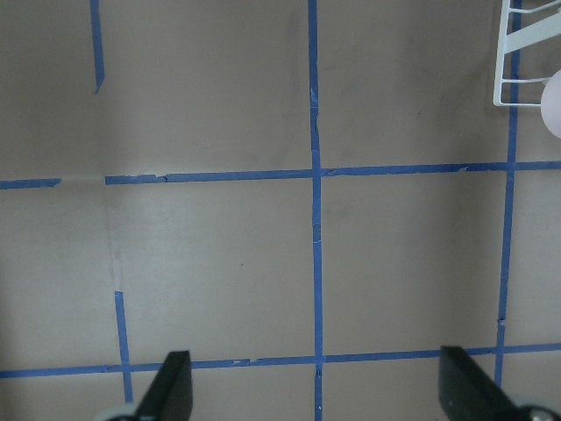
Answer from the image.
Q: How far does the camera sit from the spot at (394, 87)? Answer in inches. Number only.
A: 18.7
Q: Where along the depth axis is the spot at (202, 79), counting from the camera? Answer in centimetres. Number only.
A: 46.7
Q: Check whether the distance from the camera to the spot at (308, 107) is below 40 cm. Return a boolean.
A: false
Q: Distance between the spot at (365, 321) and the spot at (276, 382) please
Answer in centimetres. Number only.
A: 14.0
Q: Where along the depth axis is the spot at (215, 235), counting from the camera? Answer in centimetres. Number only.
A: 49.5
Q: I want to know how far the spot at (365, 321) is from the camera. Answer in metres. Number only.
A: 0.519
